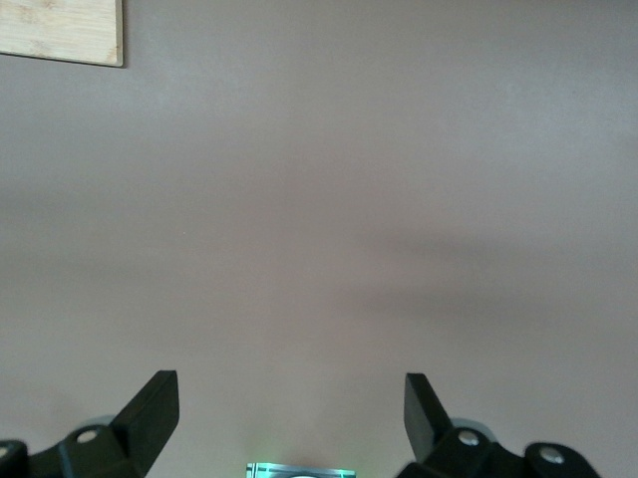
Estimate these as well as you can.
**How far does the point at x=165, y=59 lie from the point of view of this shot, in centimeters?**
roughly 51.1 cm

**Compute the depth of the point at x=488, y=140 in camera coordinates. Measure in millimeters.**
roughly 543 mm

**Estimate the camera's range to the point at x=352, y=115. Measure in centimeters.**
roughly 53.2 cm

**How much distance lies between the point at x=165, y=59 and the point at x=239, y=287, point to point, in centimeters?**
roughly 33.6 cm

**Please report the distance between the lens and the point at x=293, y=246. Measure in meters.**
roughly 0.580 m

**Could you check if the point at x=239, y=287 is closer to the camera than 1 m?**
yes

